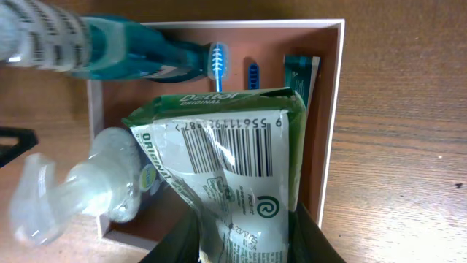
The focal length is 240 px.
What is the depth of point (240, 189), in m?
0.069
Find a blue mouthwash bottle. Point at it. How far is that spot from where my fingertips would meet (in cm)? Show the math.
Where the fingertips would meet: at (230, 217), depth ≈ 9.5 cm
Blue mouthwash bottle: at (99, 47), depth ≈ 13.5 cm
Forward = object depth − fingertip depth = 13.5 − 9.5 = 4.0 cm
Right of the fingertips ≈ -7.6 cm
Down from the fingertips ≈ -8.3 cm
Distance = √(forward² + right² + down²) = √(4.0² + (-7.6)² + (-8.3)²) = 11.9 cm
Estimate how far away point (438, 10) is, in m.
0.201
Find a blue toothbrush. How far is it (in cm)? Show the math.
Position in the image: (217, 69)
Edge pixels: (208, 67), (227, 67)
Span in pixels = 227 − 208 = 19 px
Physical span ≈ 1.9 cm
Distance from the camera = focal length × physical span / span in pixels = 240 × 1.9 / 19 = 24.0 cm
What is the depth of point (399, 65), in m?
0.215
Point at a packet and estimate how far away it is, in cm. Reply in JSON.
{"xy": [220, 139], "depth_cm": 6.4}
